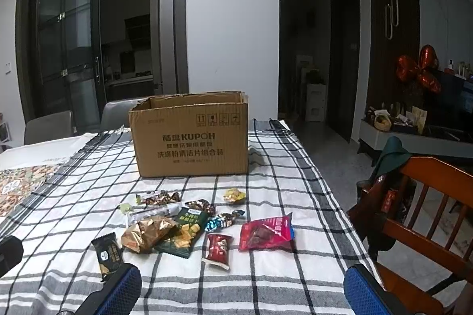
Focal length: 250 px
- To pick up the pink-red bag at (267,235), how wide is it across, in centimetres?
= 4.1
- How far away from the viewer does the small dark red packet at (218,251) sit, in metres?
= 0.302
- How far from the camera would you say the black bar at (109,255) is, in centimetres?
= 29.8
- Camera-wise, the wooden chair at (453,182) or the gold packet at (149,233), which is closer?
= gold packet
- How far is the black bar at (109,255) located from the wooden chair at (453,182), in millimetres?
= 669
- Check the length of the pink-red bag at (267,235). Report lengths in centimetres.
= 7.4
